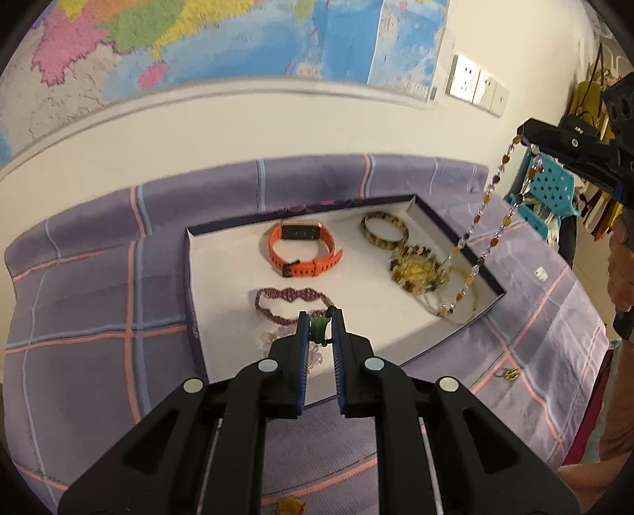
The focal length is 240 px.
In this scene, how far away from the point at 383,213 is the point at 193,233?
0.23 metres

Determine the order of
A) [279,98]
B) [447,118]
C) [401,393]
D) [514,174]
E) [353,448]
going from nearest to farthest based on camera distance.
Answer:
[401,393], [353,448], [279,98], [447,118], [514,174]

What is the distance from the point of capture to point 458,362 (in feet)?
0.60

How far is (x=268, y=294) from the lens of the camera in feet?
0.66

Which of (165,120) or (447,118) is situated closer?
(165,120)

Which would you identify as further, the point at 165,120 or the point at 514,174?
the point at 514,174

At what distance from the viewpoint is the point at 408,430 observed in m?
0.05

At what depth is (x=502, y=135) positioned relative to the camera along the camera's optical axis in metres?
0.47

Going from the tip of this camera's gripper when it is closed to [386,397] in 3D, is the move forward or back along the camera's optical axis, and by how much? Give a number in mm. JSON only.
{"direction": "back", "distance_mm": 68}

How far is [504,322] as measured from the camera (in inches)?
8.58

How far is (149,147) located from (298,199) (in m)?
0.22

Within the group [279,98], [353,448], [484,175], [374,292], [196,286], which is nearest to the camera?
[353,448]

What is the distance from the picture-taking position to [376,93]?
29.2cm

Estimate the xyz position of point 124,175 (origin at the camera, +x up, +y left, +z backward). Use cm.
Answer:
(10.2, 24.5, -22.2)

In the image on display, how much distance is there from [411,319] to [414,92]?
345 millimetres

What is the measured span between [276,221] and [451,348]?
0.22 m

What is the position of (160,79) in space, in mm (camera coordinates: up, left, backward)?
(193, 173, -170)

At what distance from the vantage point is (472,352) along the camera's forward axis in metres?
0.19

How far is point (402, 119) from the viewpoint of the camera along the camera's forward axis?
342 millimetres

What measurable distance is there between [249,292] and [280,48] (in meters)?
0.27

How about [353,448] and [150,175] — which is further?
[150,175]

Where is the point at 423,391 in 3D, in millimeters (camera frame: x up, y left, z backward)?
(-48, -37, -71)

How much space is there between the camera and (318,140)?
318 millimetres

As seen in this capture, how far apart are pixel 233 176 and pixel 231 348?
209mm

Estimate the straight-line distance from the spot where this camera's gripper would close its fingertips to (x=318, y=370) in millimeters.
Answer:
65

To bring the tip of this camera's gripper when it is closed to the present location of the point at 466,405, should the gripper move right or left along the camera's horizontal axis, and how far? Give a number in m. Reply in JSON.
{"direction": "right", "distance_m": 0.046}

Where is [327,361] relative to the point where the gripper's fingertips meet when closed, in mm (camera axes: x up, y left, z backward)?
(-47, -8, -45)
